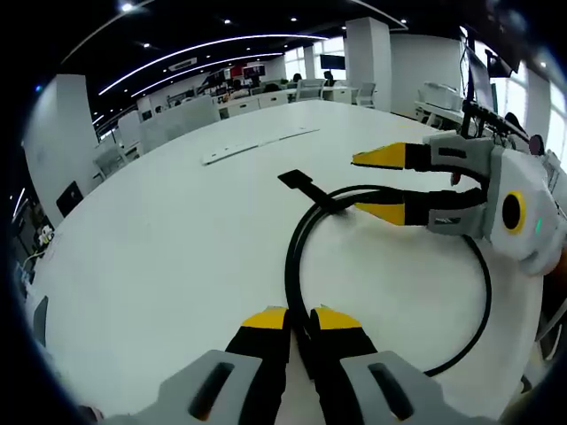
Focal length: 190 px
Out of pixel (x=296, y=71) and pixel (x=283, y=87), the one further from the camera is pixel (x=296, y=71).
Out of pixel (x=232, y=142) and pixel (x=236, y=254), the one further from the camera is pixel (x=232, y=142).
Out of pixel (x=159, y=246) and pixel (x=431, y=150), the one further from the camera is pixel (x=159, y=246).
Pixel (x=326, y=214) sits two hundred one millimetres from the camera.
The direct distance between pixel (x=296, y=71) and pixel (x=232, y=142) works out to six thousand two hundred forty-four millimetres.
